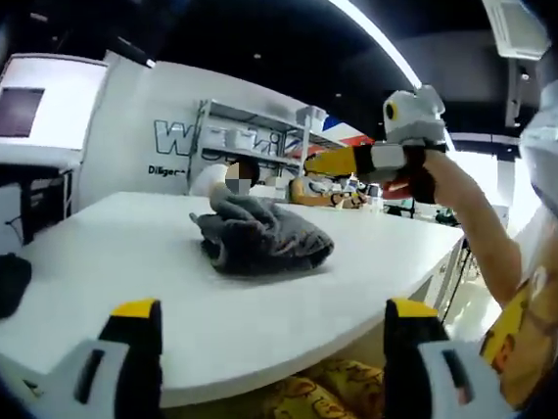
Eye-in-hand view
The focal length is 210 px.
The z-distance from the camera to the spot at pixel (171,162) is 250 cm.
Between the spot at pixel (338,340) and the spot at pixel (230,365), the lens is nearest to the spot at pixel (230,365).
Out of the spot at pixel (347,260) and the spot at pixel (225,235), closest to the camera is the spot at pixel (225,235).
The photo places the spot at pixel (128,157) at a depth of 205 cm.
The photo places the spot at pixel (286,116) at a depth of 375 cm.
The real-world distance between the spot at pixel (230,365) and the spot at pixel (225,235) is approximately 17 cm.
